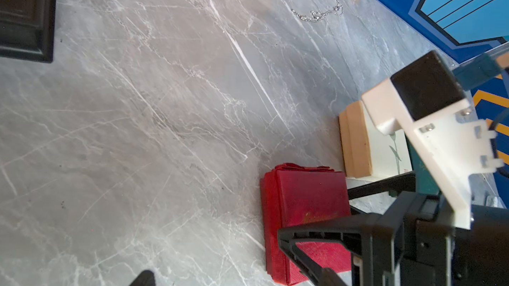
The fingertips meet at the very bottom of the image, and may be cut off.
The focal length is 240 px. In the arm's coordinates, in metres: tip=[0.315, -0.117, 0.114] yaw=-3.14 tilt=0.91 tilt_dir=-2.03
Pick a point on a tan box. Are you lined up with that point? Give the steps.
Tan box: pixel (356, 145)
Spot straight below the gripper: (172, 258)
Error right in the image ≈ 0.205 m
Error up in the image ≈ 0.109 m
Image right, in the arm's axes = (cos(yaw), sin(yaw)) = (cos(-3.14), sin(-3.14)) = (-1.000, -0.002)
Image up, in the arm's axes = (-sin(yaw), cos(yaw)) = (0.002, -1.000)
Move = error right × image right + error up × image up = 0.205 × (-1.000, -0.002) + 0.109 × (0.002, -1.000) = (-0.205, -0.109) m
Goal = tip + move = (0.315, -0.117) + (-0.205, -0.109) = (0.110, -0.226) m
Length of the move = √((-0.205)² + (-0.109)²) = 0.232 m
Lined up (within 0.02 m)? 0.232 ≥ 0.02, so no
